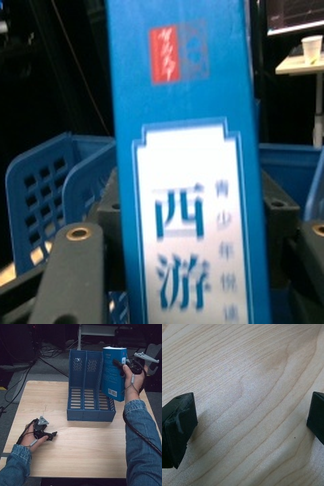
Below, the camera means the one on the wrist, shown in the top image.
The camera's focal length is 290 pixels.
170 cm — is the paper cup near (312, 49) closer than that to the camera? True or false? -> true
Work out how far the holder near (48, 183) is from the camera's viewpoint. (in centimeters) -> About 30.5 cm from the camera.
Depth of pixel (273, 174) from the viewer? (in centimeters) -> Looks like 21.7 cm.
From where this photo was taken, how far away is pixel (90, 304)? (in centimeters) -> I'd say 5.1 cm.
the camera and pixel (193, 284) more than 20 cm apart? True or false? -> false
